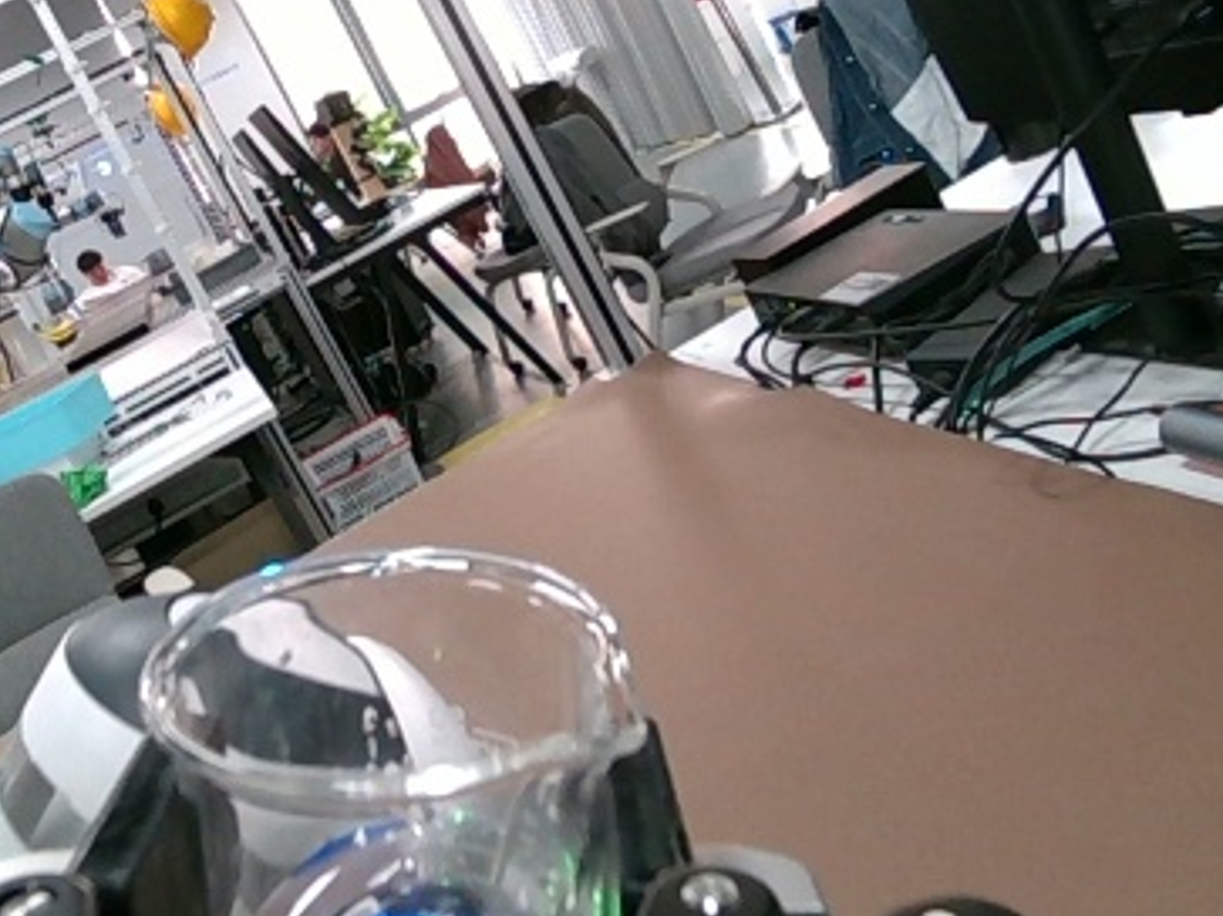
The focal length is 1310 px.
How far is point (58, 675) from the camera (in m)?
0.426
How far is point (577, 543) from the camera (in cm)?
105.3
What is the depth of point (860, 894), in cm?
55.2
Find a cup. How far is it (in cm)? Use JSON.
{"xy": [392, 732], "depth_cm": 16.5}
